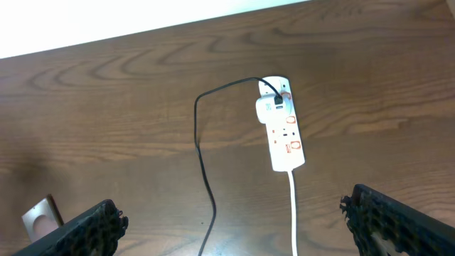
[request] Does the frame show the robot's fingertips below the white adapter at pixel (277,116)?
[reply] Yes.
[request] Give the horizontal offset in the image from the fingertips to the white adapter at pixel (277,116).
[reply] It's 10.3 cm right.
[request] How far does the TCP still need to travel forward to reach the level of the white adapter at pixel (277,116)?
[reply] Roughly 36.2 cm ahead of the tips.
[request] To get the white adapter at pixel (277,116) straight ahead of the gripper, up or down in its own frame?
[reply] Shift down.
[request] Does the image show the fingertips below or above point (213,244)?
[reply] The fingertips appear above point (213,244) in the image.
